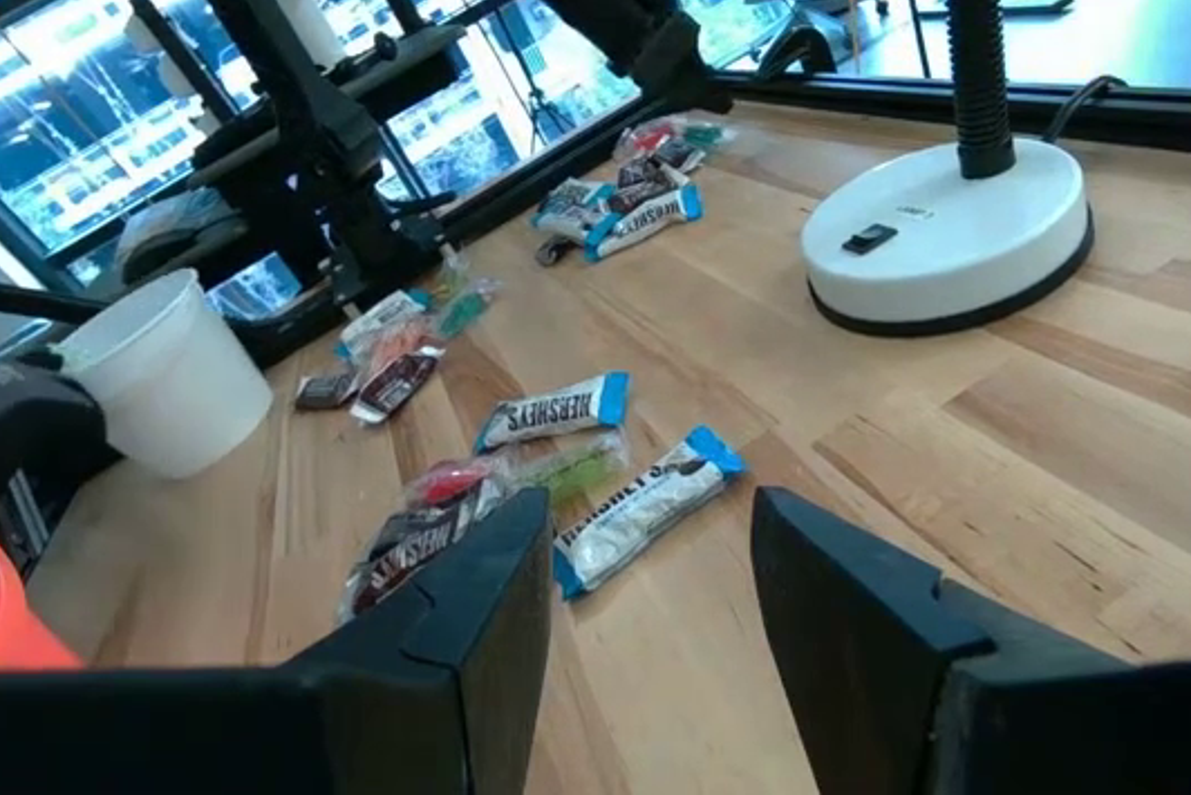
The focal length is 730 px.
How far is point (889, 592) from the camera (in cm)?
7.1
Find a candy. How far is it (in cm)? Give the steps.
Position in the image: (596, 547)
Opposite edges: (623, 490), (659, 536)
Size in pixels = √((659 − 623)² + (536 − 490)²) = 58 px
Real size ≈ 2.4 cm
Distance = focal length × real size / size in pixels = 730 × 2.4 / 58 = 30.2 cm
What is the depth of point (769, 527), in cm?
9.7
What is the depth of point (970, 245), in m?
0.30
